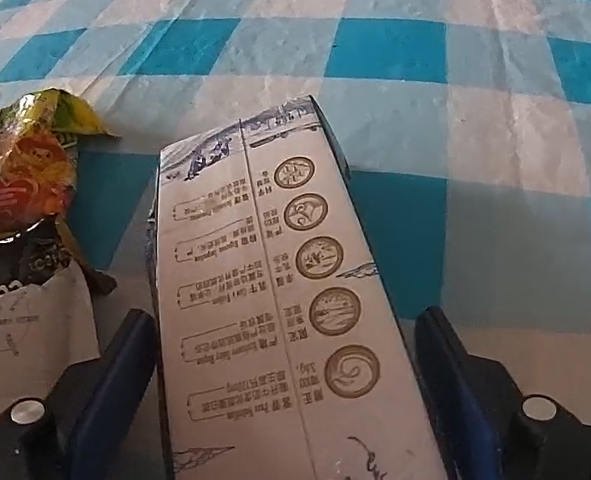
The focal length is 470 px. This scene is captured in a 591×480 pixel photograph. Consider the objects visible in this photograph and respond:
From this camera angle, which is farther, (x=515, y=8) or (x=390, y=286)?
(x=515, y=8)

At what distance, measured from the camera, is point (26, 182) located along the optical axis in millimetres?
152

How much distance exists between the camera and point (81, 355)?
0.398 ft

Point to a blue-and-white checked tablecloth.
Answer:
(440, 52)

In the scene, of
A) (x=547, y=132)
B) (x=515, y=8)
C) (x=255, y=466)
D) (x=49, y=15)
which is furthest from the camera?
(x=49, y=15)

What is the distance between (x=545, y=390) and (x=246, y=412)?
84 mm

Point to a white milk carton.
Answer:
(295,334)

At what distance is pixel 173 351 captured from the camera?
0.348 ft

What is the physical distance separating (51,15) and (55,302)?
0.904 ft

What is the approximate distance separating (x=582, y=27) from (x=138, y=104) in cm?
24.4

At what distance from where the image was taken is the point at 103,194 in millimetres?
179

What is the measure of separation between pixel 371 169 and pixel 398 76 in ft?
0.188

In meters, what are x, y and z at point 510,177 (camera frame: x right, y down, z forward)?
(0.079, -0.022, 0.159)

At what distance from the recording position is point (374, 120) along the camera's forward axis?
0.183 metres

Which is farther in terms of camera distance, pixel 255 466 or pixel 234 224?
pixel 234 224

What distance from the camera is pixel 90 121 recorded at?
184 mm

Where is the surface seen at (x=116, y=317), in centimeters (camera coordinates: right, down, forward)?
(-5.9, 2.6, 14.7)

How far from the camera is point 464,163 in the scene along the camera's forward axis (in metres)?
0.165

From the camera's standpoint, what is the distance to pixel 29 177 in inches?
6.05
